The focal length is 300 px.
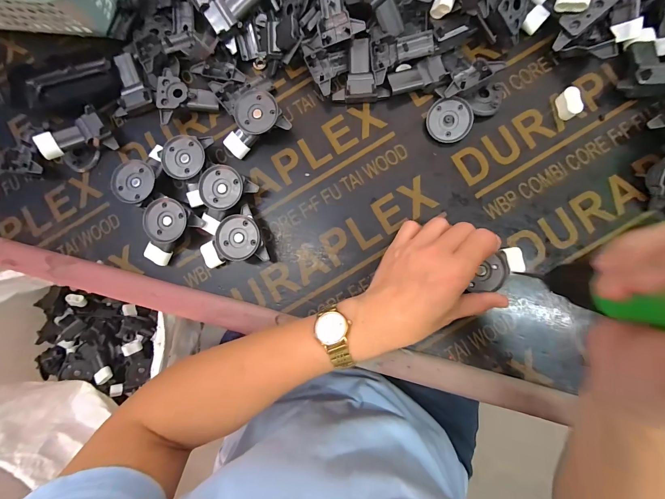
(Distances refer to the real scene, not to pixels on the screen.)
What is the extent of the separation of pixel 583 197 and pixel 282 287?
0.308 meters

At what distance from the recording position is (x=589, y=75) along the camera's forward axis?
0.303m

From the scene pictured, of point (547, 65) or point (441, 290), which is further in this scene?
point (547, 65)

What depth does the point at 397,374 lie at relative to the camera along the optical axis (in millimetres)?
289

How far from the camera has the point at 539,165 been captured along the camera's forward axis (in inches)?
11.85

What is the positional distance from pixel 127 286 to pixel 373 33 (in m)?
0.360

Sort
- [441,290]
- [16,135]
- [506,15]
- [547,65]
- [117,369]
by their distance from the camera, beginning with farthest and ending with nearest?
[117,369] → [16,135] → [547,65] → [506,15] → [441,290]

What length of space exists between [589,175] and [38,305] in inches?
31.21

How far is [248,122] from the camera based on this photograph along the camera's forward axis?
0.983 ft

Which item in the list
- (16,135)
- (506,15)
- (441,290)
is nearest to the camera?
(441,290)

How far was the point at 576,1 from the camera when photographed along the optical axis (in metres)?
0.268

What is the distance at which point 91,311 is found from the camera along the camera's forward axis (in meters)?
0.511

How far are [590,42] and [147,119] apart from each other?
458 mm

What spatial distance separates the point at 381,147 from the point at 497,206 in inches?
5.12

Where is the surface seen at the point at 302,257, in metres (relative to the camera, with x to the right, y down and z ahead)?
(-0.031, 0.008, 0.310)

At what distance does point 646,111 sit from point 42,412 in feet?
2.599

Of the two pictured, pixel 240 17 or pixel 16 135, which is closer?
pixel 240 17

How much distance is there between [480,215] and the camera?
302mm

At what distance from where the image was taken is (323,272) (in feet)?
1.015

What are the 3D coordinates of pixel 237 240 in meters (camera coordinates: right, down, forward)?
(-0.091, -0.009, 0.291)

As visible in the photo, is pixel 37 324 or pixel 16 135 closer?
pixel 16 135

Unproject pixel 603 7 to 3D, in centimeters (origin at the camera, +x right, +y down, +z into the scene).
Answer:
(23.9, -21.4, 26.9)

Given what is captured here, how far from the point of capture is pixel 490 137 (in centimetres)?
30.8
